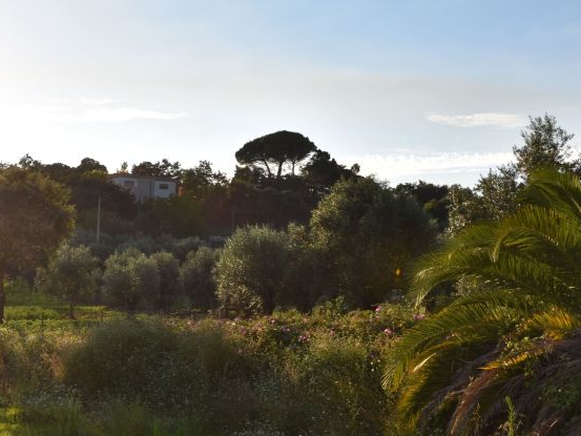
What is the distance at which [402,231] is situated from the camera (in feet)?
83.3

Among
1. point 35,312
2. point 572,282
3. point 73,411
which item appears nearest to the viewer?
point 572,282

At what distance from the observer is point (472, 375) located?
8.45 metres

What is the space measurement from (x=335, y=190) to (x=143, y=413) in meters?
16.8

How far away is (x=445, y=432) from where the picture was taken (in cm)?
843

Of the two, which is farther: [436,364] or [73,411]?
[73,411]

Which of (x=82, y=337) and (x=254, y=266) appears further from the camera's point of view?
(x=254, y=266)

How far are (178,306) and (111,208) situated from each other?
102 ft

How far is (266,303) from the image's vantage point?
29.9 m

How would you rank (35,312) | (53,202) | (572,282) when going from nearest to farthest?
(572,282), (53,202), (35,312)

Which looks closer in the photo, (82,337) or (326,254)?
(82,337)

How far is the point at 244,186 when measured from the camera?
72701mm

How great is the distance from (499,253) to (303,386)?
4.09m

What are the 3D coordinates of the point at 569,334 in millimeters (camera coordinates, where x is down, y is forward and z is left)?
(1157, 7731, -2769)

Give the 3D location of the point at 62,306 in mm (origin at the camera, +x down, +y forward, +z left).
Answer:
(4932, 42502, 12740)

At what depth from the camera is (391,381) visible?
959 cm

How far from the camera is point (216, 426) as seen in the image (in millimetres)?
11273

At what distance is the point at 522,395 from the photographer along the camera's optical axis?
7663mm

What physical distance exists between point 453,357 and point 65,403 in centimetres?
623

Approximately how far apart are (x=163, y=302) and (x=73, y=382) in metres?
30.0

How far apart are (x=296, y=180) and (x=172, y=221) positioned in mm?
13917

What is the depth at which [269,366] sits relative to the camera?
13.3 metres

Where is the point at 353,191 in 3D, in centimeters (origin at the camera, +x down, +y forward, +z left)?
(-89, 2622, -214)
